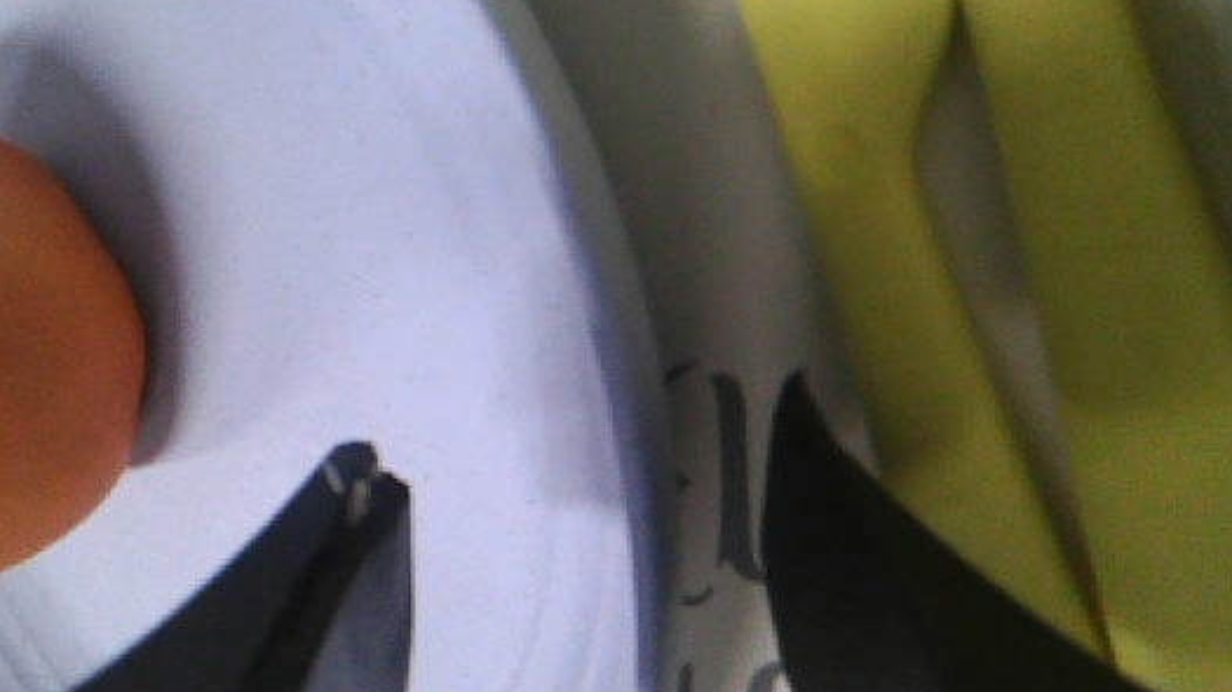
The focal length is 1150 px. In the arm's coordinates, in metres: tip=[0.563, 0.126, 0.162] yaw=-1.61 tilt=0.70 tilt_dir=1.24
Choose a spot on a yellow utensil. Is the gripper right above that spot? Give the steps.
Yellow utensil: pixel (1190, 456)
Going straight down, the gripper lands at: (685, 466)
Error right in the picture ≈ 0.050 m
Error up in the picture ≈ 0.013 m
Picture right, in the arm's axes = (cos(yaw), sin(yaw)) = (cos(-1.61), sin(-1.61)) = (-0.039, -0.999)
Picture up, in the arm's axes = (-sin(yaw), cos(yaw)) = (0.999, -0.039)
Move = error right × picture right + error up × picture up = 0.050 × (-0.039, -0.999) + 0.013 × (0.999, -0.039) = (0.011, -0.050) m
Goal = tip + move = (0.563, 0.126) + (0.011, -0.050) = (0.574, 0.076) m
Distance to move = √(0.011² + (-0.050)²) = 0.051 m
Lined up (within 0.02 m)? 0.051 ≥ 0.02, so no
